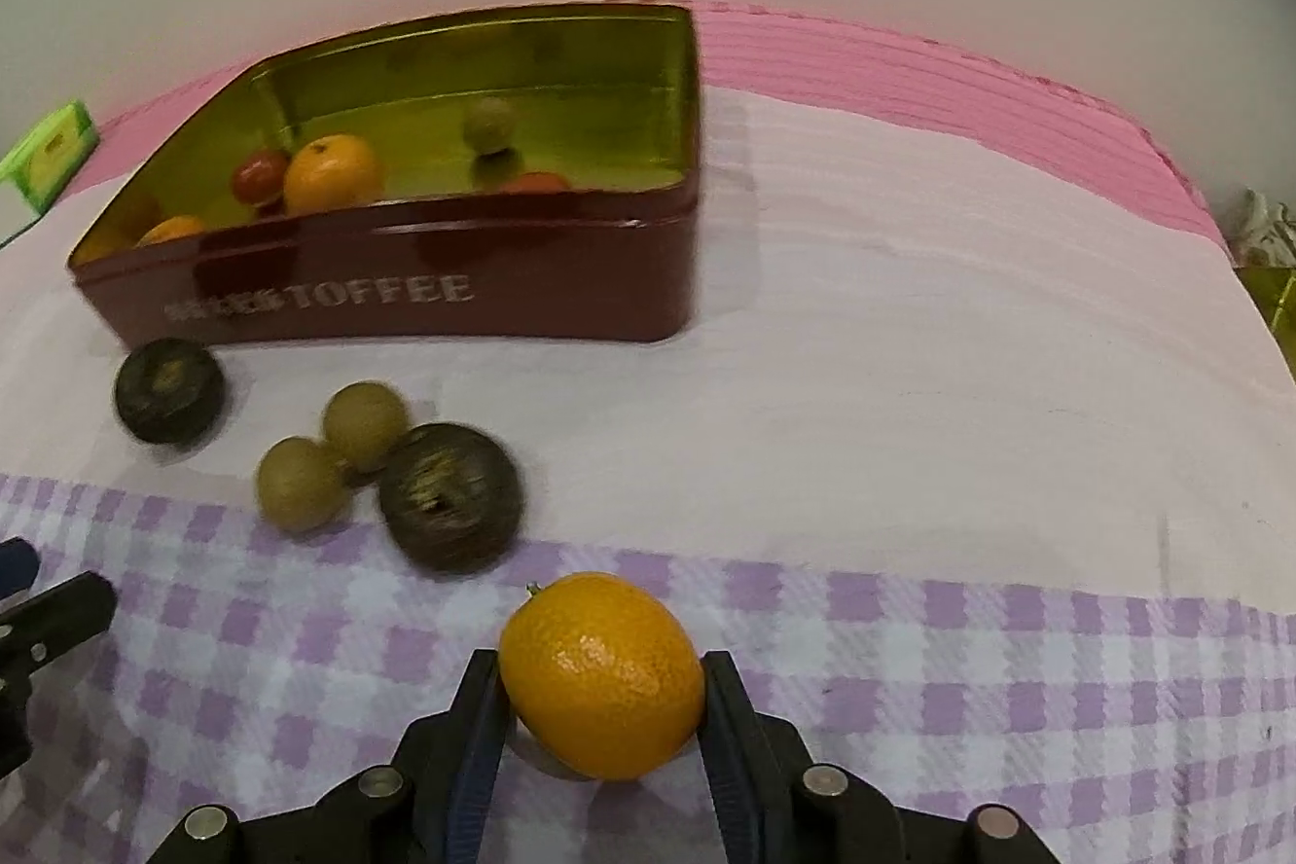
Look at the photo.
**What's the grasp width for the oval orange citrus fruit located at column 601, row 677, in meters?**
approximately 0.040 metres

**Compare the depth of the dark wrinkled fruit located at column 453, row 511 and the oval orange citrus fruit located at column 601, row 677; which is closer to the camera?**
the oval orange citrus fruit

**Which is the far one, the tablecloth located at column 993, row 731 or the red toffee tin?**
the red toffee tin

